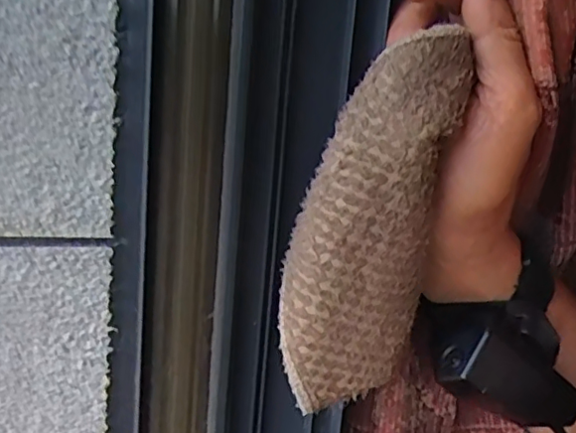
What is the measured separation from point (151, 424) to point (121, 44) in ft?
0.57

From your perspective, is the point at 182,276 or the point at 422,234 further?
the point at 182,276

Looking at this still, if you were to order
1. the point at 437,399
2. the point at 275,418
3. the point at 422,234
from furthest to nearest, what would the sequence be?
1. the point at 437,399
2. the point at 275,418
3. the point at 422,234

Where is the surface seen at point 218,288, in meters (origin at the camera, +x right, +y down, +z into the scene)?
(-0.032, 0.033, 0.276)

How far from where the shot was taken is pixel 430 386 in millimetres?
344

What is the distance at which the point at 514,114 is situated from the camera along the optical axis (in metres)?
0.24

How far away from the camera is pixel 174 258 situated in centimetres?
26.8

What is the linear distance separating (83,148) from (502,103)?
0.580ft

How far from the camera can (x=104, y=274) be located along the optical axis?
28.1 centimetres

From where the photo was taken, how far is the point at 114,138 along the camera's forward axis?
0.882 ft

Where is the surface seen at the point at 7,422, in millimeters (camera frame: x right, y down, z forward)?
(-133, 98, 286)

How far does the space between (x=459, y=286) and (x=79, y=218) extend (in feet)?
0.57

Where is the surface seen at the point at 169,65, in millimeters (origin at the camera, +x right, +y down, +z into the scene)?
(-48, -62, 245)

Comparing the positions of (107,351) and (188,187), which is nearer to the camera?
(188,187)

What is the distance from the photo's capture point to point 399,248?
0.24 metres

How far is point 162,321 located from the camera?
27.3 centimetres

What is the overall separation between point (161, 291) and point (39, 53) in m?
0.11

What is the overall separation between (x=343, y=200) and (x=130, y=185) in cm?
10.2

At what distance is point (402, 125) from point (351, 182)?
0.03 m

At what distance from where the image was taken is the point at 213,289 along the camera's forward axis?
0.909 feet

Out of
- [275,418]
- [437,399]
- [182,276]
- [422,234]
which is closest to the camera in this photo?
[422,234]

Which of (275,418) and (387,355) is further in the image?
(275,418)

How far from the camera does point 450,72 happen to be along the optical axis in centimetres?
23.2
